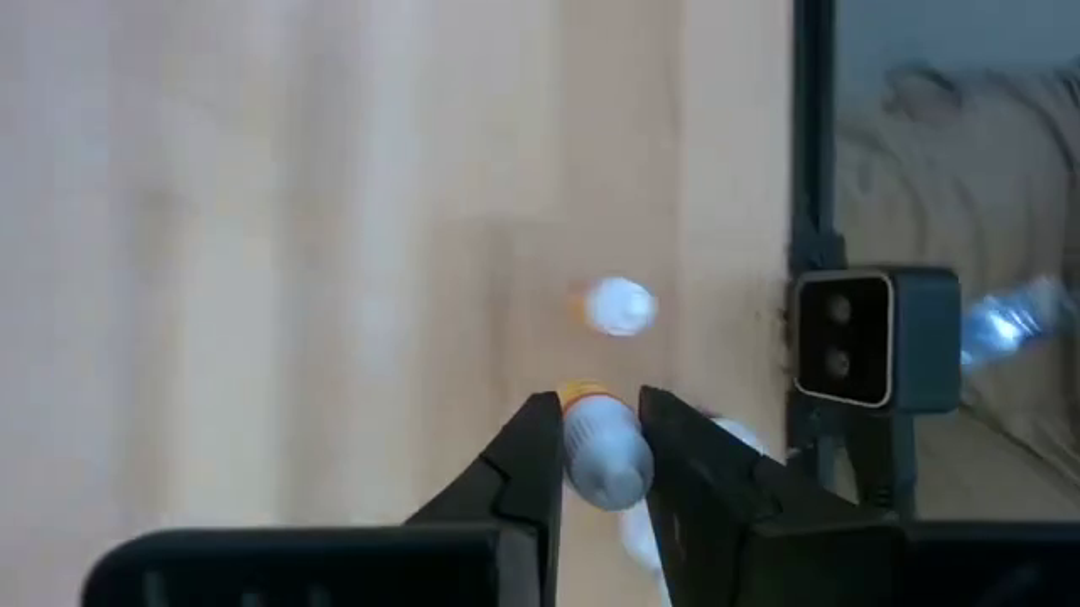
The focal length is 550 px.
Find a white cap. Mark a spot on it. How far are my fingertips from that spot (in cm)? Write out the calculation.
Where the fingertips would meet: at (594, 405), depth ~ 11.0 cm
White cap: at (620, 304), depth ~ 16.2 cm
Ahead = object depth - fingertip depth = 16.2 - 11.0 = 5.2 cm
Right of the fingertips ~ 1.2 cm
Down from the fingertips ~ -2.1 cm
Straight-line distance = sqrt(ahead**2 + right**2 + down**2) = sqrt(5.2**2 + 1.2**2 + (-2.1)**2) = 5.7 cm
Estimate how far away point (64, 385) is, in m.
0.174
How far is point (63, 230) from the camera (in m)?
0.174
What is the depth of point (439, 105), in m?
0.192
